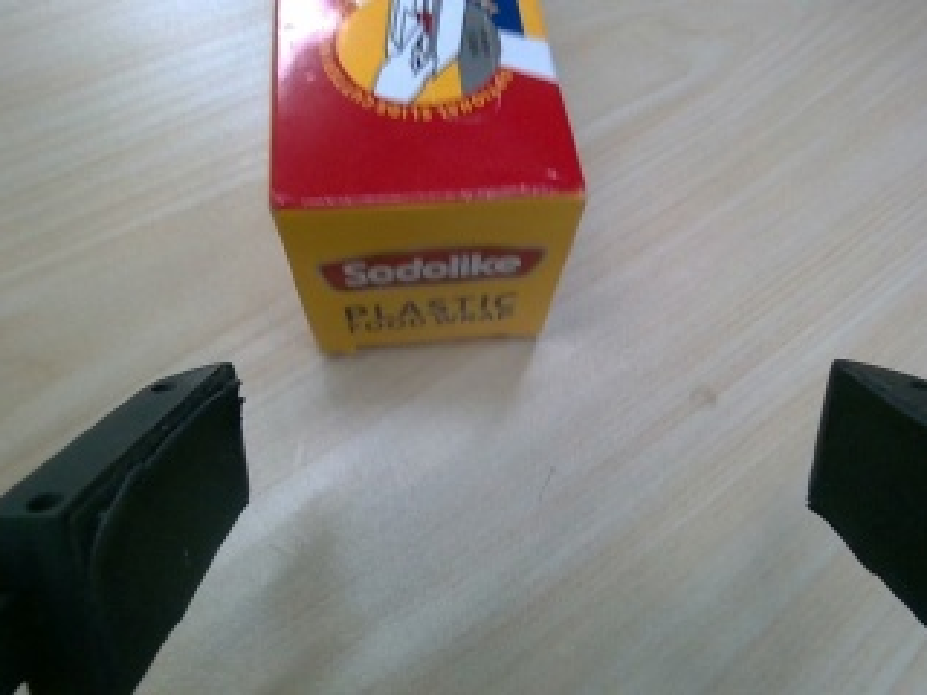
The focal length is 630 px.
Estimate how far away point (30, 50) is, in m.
0.178
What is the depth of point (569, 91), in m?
0.191
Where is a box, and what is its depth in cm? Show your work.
Pixel: (427, 175)
Edges: (270, 178), (583, 178)
Apparent span = 583 - 270 = 313 px
Actual span ≈ 5.2 cm
Depth = focal length * actual span / apparent span = 630 * 5.2 / 313 = 10.5 cm
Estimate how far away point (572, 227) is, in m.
0.114
